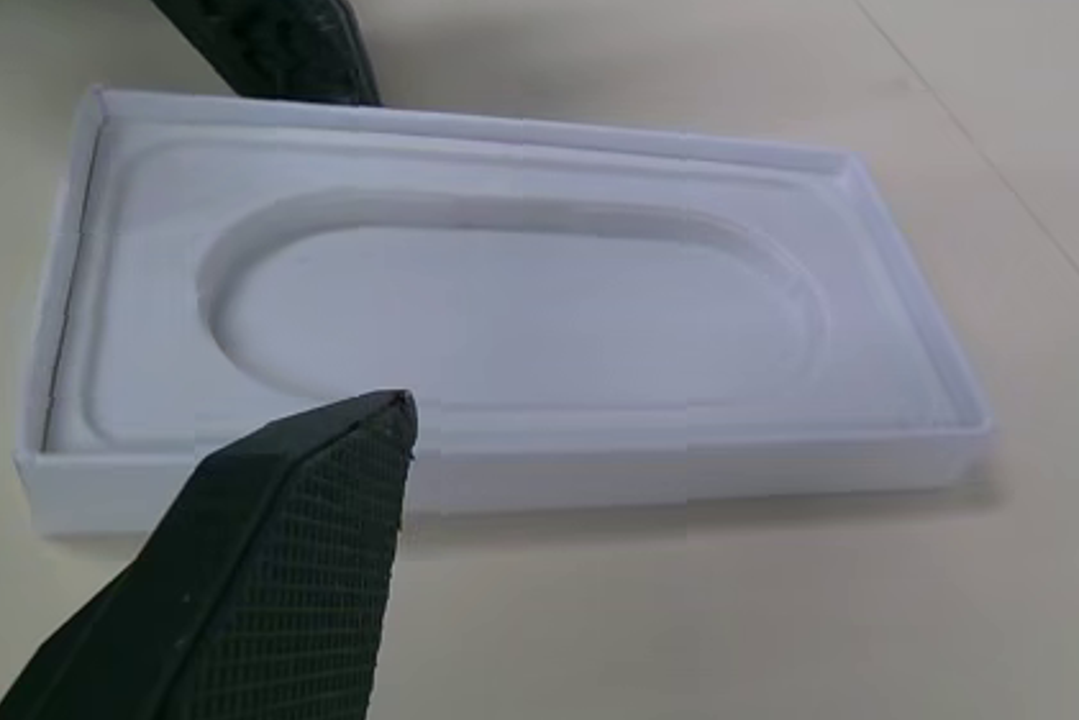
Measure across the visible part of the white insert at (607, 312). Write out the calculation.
Real size ≈ 17.8 cm
Endpoints: (42, 312), (936, 312)
Apparent size = 936 - 42 = 894 px
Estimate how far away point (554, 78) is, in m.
0.266
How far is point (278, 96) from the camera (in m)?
0.225
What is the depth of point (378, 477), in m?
0.090
